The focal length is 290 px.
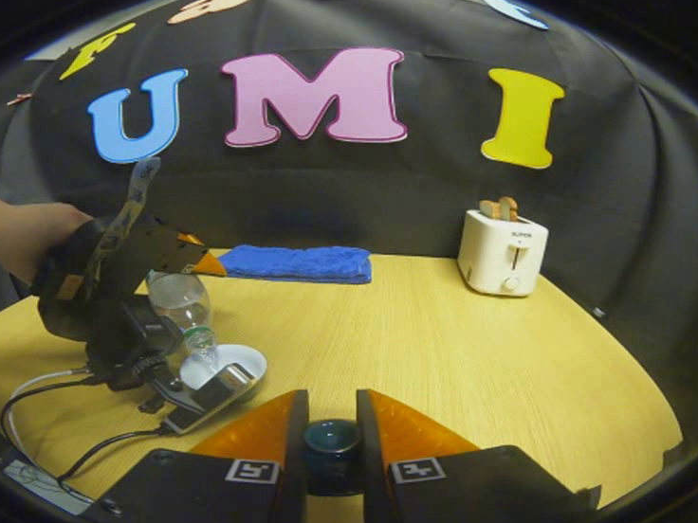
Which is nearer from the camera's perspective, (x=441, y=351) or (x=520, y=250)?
(x=441, y=351)

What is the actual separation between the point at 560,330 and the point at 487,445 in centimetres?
30.3

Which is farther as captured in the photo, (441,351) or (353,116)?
(353,116)

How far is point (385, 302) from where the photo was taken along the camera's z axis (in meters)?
0.457

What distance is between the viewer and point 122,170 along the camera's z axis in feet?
1.883

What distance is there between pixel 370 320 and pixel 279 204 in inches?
14.86

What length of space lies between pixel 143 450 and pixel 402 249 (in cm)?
64.0

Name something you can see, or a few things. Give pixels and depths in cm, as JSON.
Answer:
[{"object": "teacup lid", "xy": [332, 438], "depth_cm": 9.3}]

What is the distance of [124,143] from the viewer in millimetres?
511

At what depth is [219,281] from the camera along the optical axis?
1.740 feet

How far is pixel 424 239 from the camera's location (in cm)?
63.8

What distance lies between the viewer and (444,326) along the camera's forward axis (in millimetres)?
385

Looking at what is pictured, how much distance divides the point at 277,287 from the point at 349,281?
13.2 centimetres

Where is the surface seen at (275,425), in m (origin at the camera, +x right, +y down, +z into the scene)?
(-0.029, 0.073, 0.093)

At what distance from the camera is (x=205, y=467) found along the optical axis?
0.052 m

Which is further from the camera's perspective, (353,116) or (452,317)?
(353,116)

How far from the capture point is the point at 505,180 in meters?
0.520

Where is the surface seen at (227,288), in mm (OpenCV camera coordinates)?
(-226, 52, 499)
